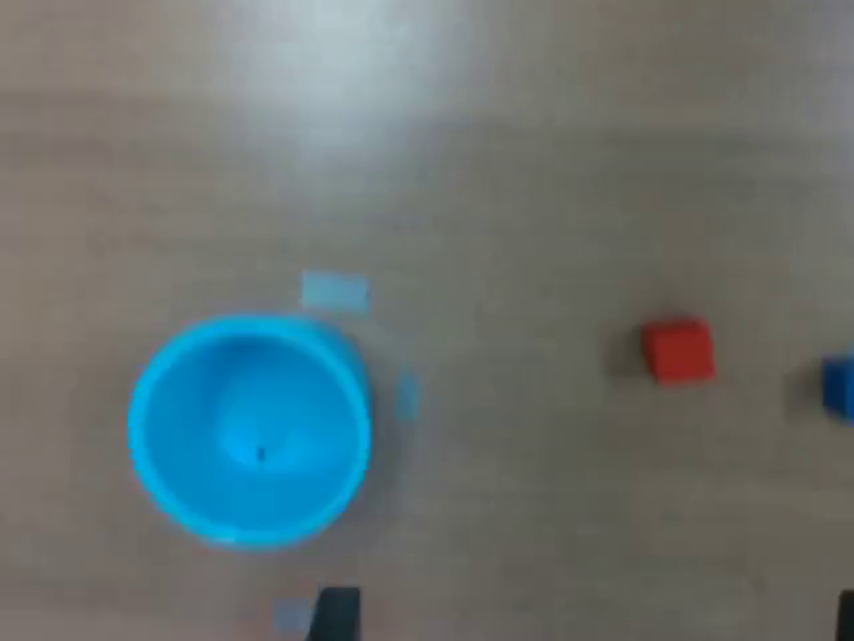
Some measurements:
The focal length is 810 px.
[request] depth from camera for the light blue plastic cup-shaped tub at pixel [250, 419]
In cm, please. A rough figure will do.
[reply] 41
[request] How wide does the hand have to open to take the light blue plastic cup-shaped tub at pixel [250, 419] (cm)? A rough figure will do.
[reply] 10
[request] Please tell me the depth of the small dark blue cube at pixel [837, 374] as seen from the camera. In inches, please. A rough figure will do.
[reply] 15
